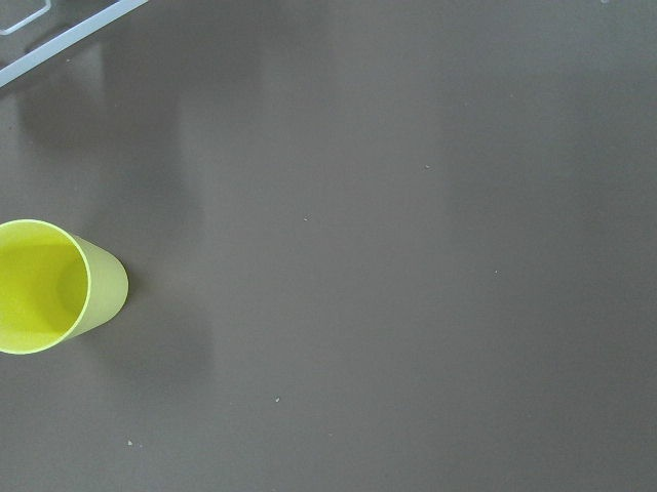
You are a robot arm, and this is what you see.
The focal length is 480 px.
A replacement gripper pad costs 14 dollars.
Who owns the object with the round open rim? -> Can't tell from the photo
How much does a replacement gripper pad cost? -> 14 dollars
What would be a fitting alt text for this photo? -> A yellow cup sits at the left of a mostly bare grey surface dotted with tiny specks.
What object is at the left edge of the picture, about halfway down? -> A yellow cup
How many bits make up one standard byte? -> Eight
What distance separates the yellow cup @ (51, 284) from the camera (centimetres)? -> Approximately 33.4 centimeters
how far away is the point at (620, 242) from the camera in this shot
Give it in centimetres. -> Approximately 36.4 centimeters
